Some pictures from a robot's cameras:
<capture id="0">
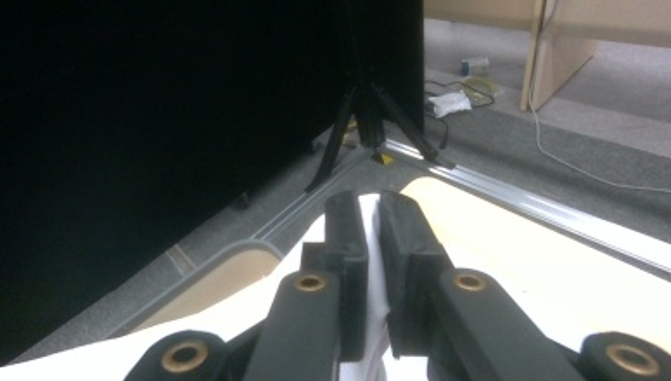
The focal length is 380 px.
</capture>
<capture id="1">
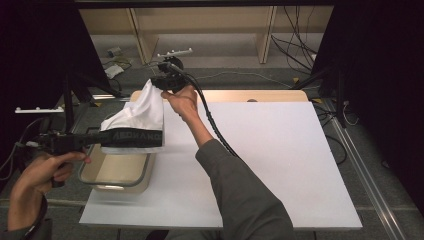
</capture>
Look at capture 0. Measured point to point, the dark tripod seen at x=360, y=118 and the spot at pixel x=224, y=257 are 1.26 metres apart.
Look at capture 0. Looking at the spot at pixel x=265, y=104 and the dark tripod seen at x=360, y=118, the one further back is the dark tripod seen at x=360, y=118.
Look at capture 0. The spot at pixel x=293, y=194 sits 1.53 metres from the camera.
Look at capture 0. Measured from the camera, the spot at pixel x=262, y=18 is 1.16 metres away.
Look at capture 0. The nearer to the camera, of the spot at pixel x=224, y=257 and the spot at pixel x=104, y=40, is the spot at pixel x=224, y=257.
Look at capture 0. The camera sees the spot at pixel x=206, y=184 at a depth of 1.27 metres.
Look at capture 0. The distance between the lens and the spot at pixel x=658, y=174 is 1.25 metres.
